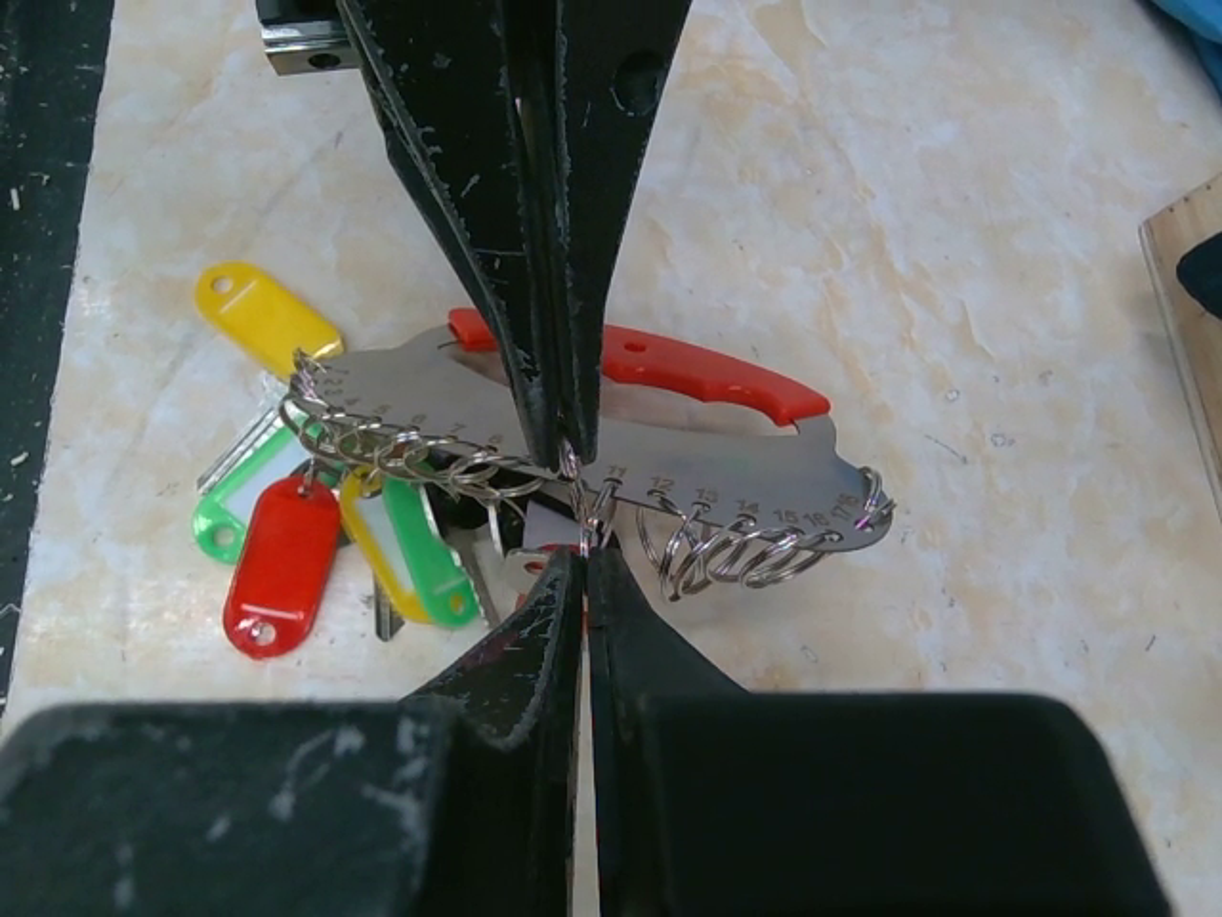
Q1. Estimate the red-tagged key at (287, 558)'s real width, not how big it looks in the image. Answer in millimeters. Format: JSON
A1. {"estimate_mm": 22}

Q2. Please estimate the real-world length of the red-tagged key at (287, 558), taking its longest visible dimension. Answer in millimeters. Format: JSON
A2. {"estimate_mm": 48}

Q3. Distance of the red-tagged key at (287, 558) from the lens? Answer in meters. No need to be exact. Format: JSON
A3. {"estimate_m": 0.20}

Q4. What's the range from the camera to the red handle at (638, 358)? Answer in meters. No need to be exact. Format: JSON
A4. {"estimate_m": 0.21}

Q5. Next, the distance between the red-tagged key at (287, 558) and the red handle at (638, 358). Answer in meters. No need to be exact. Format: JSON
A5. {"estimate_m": 0.11}

